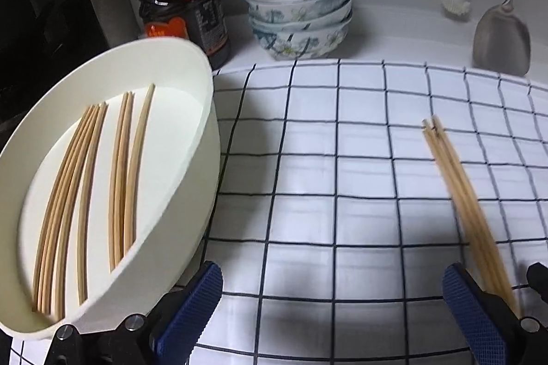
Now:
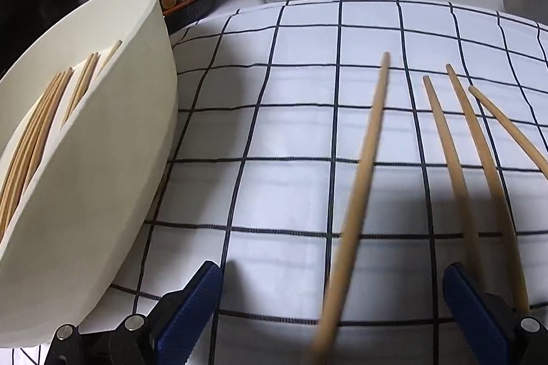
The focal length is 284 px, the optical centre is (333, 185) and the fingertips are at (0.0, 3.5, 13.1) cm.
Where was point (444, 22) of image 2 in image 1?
[419, 82]
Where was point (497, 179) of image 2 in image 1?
[462, 208]
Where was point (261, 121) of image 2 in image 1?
[283, 166]
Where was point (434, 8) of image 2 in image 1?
[412, 69]
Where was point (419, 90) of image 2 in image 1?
[400, 142]
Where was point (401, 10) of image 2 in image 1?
[385, 73]
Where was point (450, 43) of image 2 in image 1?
[423, 100]
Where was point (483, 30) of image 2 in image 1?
[451, 86]
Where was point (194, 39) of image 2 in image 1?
[220, 90]
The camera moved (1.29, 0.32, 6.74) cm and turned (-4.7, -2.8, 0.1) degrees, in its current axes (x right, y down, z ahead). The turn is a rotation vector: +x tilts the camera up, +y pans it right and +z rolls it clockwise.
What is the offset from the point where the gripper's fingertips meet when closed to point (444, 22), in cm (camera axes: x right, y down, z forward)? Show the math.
In image 1: (419, 82)
Lens distortion: too large to triangulate
Depth by eye ≈ 18.9 cm
Right of the camera ≈ 9.0 cm
Down from the camera ≈ -13.1 cm
From the fingertips = (right, down, depth) - fingertips = (9.0, -13.1, 18.9) - (0.0, 3.5, 13.1) = (9.0, -16.6, 5.8) cm
Between the fingers? no
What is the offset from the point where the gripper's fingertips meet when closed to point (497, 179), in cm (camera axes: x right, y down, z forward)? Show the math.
In image 1: (462, 208)
Lens distortion: too large to triangulate
Depth by eye ≈ 13.7 cm
Right of the camera ≈ 9.0 cm
Down from the camera ≈ -0.3 cm
From the fingertips = (right, down, depth) - fingertips = (9.0, -0.3, 13.7) - (0.0, 3.5, 13.1) = (9.0, -3.8, 0.6) cm
Between the fingers? no
